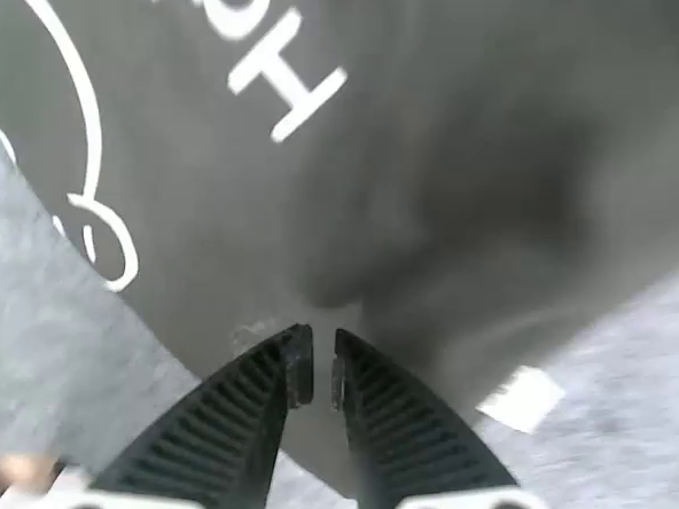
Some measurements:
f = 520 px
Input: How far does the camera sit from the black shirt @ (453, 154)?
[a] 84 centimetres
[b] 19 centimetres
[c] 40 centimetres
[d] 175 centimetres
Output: b
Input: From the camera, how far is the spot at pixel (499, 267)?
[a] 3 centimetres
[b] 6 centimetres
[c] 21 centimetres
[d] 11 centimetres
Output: c
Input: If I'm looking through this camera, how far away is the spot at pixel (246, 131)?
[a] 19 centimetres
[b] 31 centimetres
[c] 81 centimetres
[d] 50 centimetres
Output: a
